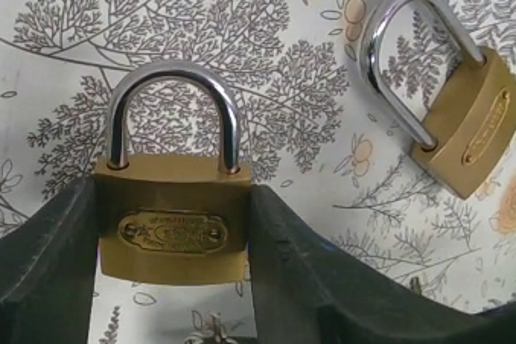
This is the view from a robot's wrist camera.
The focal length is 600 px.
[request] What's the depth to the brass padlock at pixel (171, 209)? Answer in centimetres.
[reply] 14.0 cm.
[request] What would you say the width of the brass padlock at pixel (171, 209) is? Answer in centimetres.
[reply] 3.6 cm.
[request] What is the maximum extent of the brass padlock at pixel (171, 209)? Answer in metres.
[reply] 0.055 m.
